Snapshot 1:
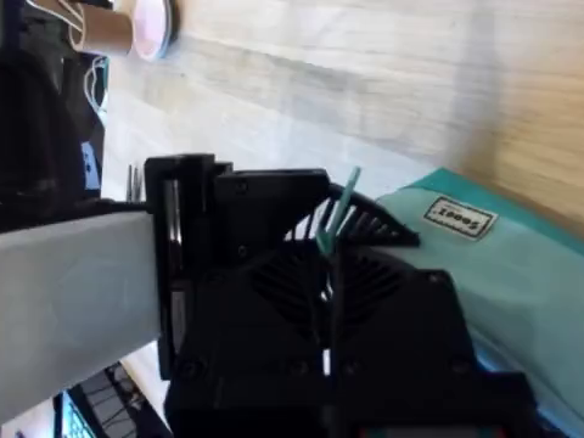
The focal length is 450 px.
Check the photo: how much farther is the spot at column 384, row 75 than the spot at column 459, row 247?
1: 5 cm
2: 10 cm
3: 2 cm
2
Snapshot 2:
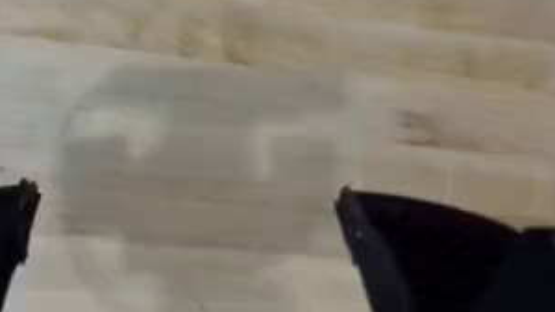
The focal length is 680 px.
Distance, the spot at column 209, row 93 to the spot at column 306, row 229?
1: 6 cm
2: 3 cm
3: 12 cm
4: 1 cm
3
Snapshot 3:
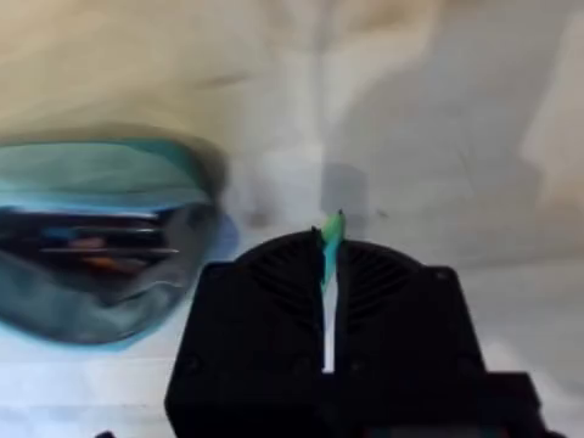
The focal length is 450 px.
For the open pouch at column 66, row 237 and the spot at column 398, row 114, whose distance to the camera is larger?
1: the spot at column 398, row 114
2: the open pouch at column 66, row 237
2
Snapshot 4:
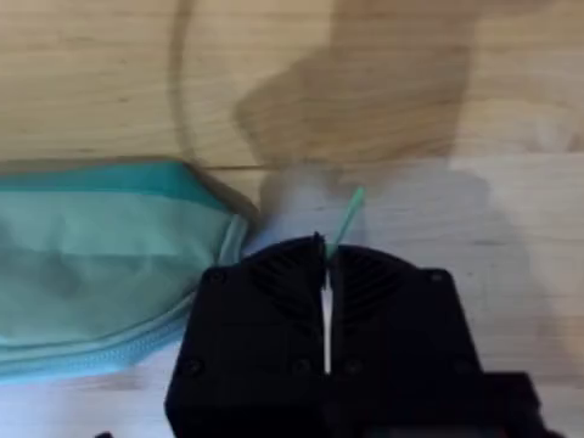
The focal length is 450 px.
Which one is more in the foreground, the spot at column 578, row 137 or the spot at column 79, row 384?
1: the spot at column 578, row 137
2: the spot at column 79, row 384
1
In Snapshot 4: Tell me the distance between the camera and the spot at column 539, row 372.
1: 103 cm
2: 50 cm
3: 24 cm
3
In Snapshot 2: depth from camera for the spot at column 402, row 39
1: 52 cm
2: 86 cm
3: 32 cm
1
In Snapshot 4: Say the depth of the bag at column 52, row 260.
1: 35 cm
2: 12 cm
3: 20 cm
3
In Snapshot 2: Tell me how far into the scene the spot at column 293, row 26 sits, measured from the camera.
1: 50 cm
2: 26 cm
1
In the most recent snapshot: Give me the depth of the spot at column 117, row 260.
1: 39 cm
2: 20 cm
2
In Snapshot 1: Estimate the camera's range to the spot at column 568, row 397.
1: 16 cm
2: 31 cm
1
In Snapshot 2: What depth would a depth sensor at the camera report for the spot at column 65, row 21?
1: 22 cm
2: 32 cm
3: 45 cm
3
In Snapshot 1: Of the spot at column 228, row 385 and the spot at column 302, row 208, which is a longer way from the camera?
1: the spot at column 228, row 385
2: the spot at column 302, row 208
2
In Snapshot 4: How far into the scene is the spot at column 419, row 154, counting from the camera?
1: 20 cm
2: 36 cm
1
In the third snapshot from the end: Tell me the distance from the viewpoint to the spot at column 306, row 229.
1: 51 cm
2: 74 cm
1
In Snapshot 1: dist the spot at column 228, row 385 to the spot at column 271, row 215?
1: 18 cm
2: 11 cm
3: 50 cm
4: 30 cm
2
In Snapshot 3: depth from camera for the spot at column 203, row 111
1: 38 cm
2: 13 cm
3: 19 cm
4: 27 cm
4
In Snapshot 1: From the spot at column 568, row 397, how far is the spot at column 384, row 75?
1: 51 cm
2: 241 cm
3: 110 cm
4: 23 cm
4
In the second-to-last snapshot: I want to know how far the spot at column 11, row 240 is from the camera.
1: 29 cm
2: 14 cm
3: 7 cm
1
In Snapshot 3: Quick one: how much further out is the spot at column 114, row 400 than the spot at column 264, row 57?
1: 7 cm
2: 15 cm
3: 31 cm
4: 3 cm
2
